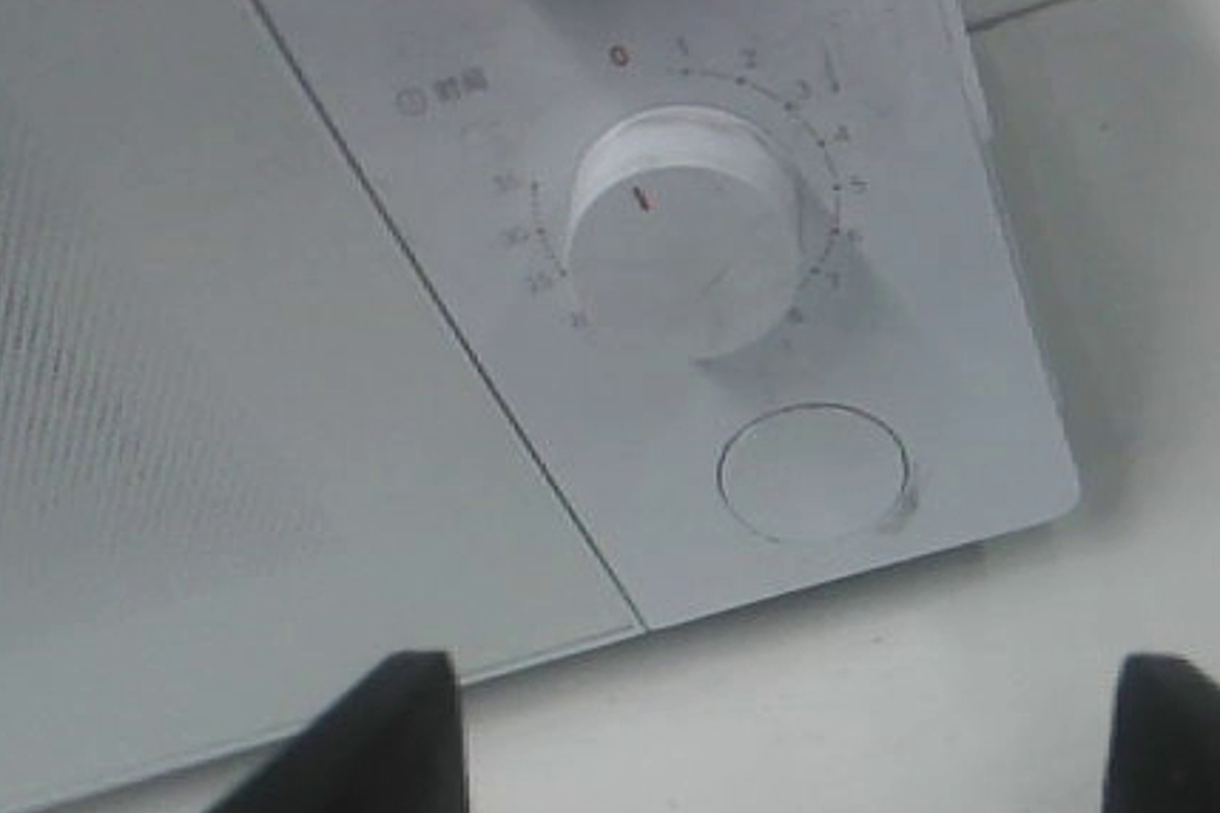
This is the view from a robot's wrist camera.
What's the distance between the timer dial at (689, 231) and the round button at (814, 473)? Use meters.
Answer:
0.070 meters
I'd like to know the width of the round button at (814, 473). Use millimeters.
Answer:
37 millimeters
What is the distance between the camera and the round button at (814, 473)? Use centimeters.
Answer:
26.8 centimeters
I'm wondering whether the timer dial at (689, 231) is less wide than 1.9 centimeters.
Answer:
No
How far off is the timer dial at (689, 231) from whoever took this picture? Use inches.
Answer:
8.4 inches
